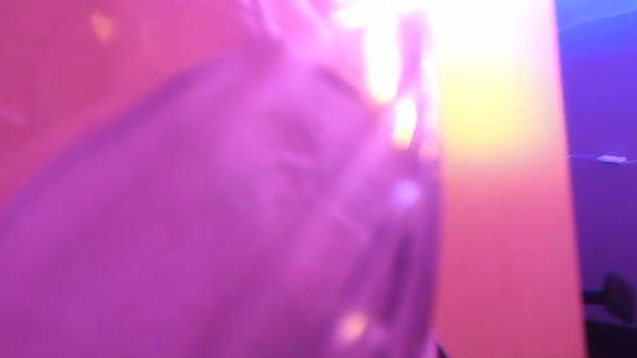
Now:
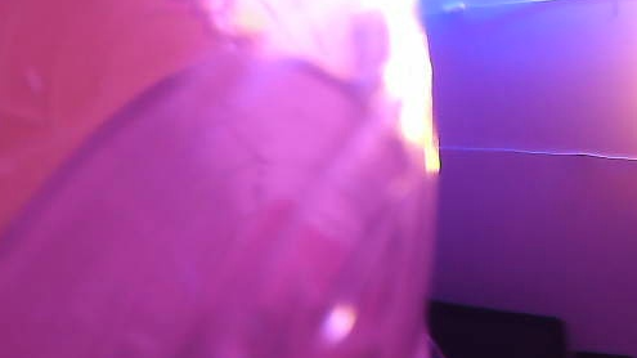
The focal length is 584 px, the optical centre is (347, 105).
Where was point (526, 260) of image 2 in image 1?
out of view
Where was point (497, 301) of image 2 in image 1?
out of view
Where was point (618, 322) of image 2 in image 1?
out of view
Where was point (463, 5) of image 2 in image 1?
out of view
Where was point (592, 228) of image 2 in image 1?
out of view
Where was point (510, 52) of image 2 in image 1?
out of view
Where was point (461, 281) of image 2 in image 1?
out of view
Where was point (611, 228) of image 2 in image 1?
out of view
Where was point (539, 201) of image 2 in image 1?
out of view
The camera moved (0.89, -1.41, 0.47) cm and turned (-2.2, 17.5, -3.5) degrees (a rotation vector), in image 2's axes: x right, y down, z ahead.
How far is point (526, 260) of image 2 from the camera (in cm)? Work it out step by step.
Same point in image 1: out of view, so can't triangulate
Depth by eye ≈ 168.2 cm
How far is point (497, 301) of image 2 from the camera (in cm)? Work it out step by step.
Same point in image 1: out of view, so can't triangulate
Depth by eye ≈ 169.8 cm
